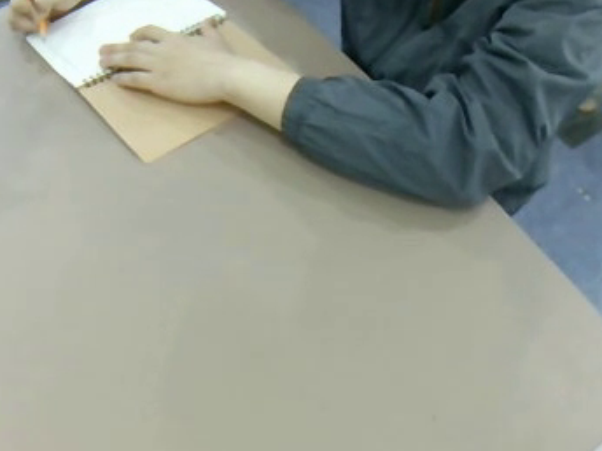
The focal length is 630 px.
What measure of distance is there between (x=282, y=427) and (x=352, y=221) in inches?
8.30

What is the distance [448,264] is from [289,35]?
1.163ft

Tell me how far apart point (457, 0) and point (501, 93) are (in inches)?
6.99

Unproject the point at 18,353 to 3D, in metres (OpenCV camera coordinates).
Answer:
(-0.239, 0.102, 0.491)

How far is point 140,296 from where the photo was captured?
1.749 feet

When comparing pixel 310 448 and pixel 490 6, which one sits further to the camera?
pixel 490 6

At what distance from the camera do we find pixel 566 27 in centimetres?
53.8

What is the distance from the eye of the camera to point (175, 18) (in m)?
0.75

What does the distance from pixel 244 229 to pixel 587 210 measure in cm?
156.1

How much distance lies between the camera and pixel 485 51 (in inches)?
22.87

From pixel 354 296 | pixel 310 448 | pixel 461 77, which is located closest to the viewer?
pixel 310 448

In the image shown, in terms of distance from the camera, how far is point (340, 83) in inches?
23.66

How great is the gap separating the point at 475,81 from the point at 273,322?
291mm

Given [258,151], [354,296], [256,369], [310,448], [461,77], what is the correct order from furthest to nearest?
[258,151], [461,77], [354,296], [256,369], [310,448]

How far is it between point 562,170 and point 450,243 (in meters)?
1.52

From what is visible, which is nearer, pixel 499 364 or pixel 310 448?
pixel 310 448

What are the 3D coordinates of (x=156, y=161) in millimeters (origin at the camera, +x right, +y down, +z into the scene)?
(-143, -65, 621)

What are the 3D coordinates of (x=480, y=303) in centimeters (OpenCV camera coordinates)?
(16.2, 6.9, 55.4)

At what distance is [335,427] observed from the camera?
0.48m

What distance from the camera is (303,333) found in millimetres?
524

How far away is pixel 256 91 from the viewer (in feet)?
2.04

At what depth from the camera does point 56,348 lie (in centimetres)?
49.8

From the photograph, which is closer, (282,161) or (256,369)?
(256,369)
